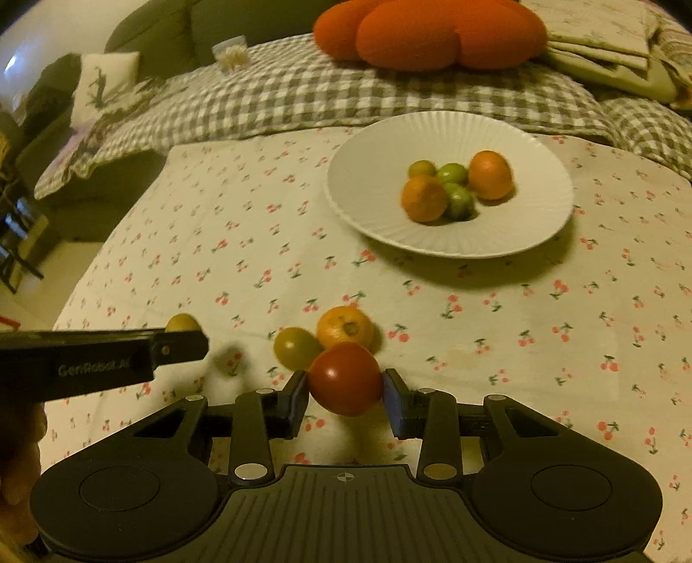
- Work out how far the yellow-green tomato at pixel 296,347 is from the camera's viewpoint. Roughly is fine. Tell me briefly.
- Around 202 mm.
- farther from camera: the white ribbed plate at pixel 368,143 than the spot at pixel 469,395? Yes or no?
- Yes.
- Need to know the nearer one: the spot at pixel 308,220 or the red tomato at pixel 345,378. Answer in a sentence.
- It looks like the red tomato at pixel 345,378 is nearer.
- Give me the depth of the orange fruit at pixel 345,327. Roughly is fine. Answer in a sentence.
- The depth is 199 mm.
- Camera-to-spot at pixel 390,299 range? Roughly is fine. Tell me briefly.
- Looks like 232 mm.
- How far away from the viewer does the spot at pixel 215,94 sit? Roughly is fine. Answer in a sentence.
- It's about 443 mm away.
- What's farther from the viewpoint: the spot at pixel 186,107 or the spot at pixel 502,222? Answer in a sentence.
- The spot at pixel 186,107 is the more distant one.
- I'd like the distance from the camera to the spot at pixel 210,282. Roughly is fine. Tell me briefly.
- 283 mm, roughly.
